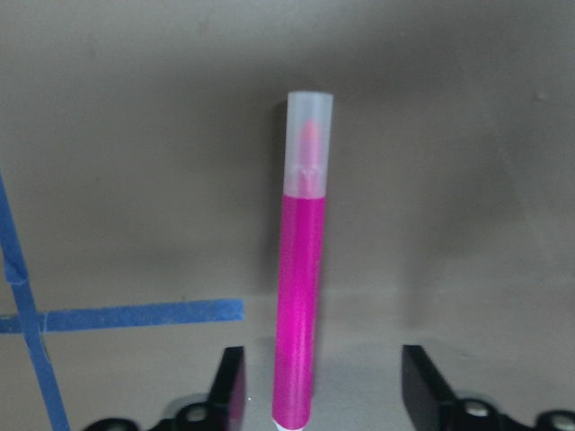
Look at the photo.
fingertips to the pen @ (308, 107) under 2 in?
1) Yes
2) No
2)

